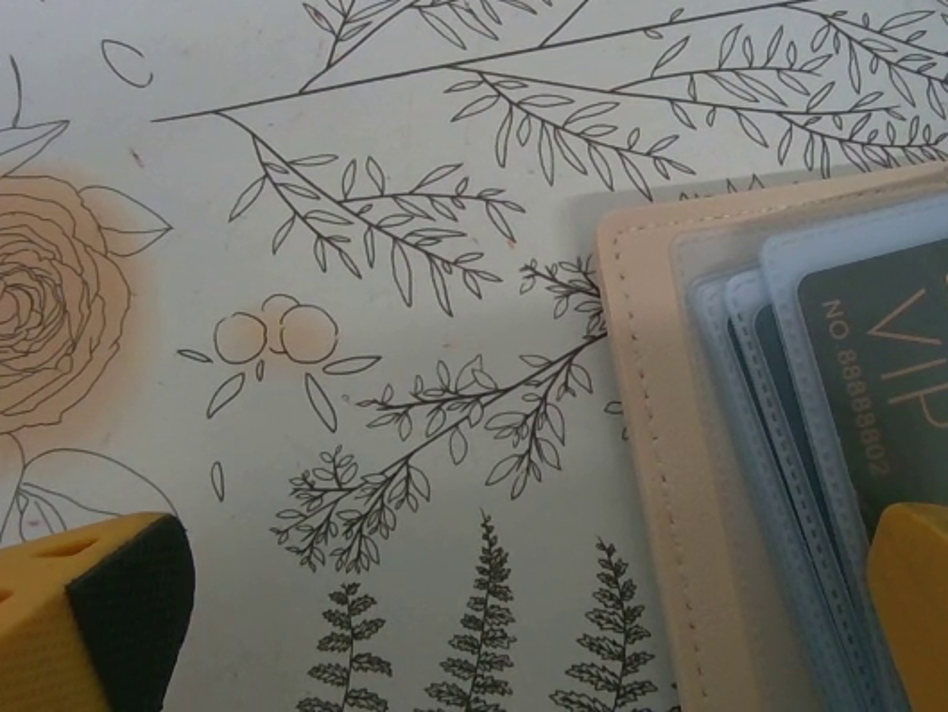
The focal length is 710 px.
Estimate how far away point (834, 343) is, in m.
0.100
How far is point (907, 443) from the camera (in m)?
0.098
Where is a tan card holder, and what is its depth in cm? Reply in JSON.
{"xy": [739, 657], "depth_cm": 10.5}
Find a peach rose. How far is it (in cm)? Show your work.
Pixel: (38, 291)
Edges: (38, 178), (38, 424)
Size in the image = 424 - 178 = 246 px
Actual size ≈ 3.9 cm
Distance = focal length · actual size / size in the image = 710 · 3.9 / 246 = 11.3 cm
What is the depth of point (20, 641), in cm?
6.5
